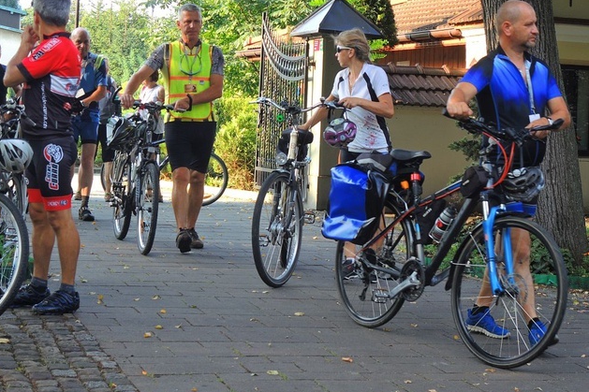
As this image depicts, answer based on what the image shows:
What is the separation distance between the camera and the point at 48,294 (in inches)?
261

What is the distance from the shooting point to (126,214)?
32.0 ft

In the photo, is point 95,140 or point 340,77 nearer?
point 340,77

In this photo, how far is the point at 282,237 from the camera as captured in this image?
781cm

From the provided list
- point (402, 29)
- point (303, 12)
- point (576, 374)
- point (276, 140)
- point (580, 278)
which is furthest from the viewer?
point (303, 12)

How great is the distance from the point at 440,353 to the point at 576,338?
3.52 feet

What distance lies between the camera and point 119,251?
9.25 meters

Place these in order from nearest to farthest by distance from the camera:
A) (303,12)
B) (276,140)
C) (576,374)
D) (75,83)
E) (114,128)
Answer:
(576,374) → (75,83) → (114,128) → (276,140) → (303,12)

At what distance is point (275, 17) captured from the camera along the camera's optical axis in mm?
28664

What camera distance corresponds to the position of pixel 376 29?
1421 centimetres

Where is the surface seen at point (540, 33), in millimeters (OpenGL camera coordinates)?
(2213, 1464, -9120)

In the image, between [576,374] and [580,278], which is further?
[580,278]

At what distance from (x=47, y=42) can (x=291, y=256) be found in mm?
2614

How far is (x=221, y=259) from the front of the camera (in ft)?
29.8

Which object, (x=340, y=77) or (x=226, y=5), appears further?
(x=226, y=5)

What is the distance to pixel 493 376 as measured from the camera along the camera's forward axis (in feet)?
17.4

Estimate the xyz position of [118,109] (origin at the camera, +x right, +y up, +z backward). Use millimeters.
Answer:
(-2258, 1105, -13039)

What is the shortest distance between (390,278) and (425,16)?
629 inches

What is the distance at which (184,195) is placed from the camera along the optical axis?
29.8 ft

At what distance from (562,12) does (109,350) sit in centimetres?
1275

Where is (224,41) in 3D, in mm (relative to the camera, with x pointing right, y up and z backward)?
(-2039, 4487, -29498)

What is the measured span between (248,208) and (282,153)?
664 centimetres

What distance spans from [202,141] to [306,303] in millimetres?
2493
